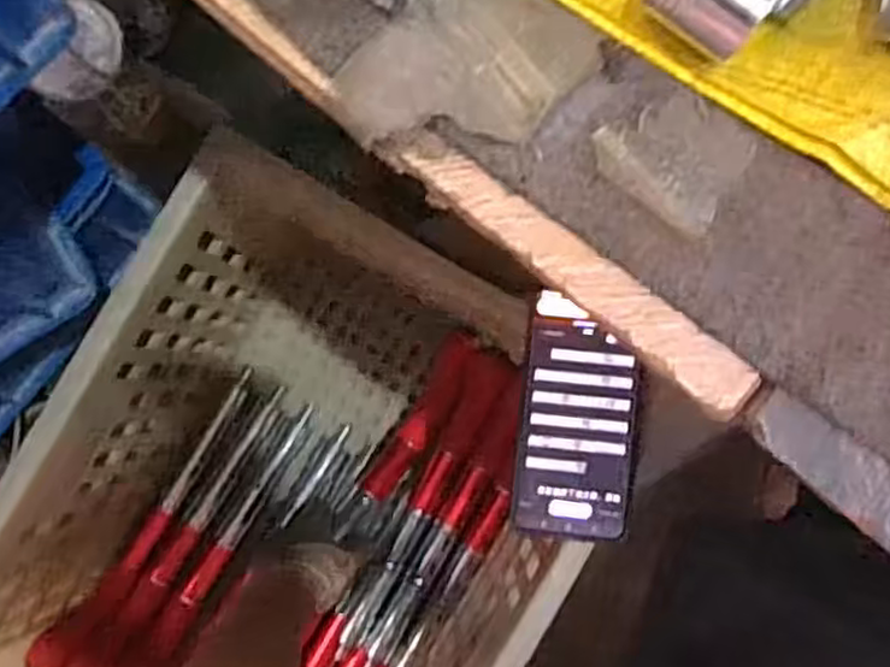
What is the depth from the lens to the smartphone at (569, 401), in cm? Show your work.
Opposite edges: (570, 299), (546, 535)
Actual size across the view ≈ 15.0 cm
Apparent size = √((570 − 546)² + (535 − 299)²) = 237 px
Focal length ≈ 830 px
Distance = focal length × actual size ÷ apparent size = 830 × 15.0 ÷ 237 = 52.5 cm
